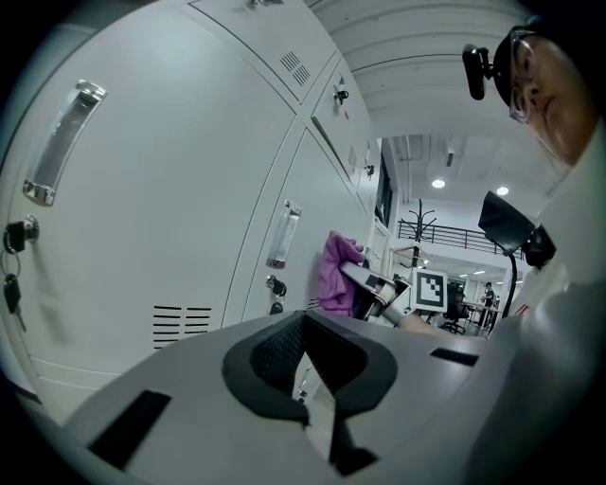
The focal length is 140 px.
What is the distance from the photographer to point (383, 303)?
0.209 meters

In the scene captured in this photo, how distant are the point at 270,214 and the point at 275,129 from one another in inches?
5.05

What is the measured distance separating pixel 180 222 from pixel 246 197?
0.081 meters

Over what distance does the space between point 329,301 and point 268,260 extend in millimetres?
134

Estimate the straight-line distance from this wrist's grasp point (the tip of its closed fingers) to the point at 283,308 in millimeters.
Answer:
170

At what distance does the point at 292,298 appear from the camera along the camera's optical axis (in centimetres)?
27.3

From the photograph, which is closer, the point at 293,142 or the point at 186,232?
the point at 186,232

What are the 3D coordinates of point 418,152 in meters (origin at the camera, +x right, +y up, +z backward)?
(3.548, 2.783, -3.267)

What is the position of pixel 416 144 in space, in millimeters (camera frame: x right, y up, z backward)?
(3334, 2907, -3104)

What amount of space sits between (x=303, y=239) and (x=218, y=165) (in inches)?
7.30

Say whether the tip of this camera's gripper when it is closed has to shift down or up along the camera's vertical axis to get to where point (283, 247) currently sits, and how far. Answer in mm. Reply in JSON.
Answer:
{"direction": "up", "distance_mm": 44}

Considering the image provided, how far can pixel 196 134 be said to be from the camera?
10.4 cm

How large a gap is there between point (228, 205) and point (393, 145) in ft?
16.424

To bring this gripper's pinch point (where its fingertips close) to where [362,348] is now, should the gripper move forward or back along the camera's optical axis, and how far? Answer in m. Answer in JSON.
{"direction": "back", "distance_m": 0.052}

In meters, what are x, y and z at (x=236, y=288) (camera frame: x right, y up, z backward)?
(-0.089, -0.061, -0.174)

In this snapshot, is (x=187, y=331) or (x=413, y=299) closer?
(x=187, y=331)

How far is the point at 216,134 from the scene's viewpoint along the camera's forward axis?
0.119m

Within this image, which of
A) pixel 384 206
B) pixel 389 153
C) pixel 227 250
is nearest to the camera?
pixel 227 250

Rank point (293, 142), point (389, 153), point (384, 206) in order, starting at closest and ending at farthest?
1. point (293, 142)
2. point (389, 153)
3. point (384, 206)

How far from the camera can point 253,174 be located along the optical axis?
16.8cm

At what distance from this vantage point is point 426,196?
464.8cm

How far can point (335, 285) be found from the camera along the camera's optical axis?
0.252m

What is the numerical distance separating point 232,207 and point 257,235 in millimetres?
50

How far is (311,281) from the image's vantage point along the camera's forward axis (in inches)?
12.67

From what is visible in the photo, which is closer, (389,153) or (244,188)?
(244,188)

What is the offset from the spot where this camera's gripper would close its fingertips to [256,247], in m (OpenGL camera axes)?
(-0.074, 0.046, -0.081)

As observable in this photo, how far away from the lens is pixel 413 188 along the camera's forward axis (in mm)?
4626
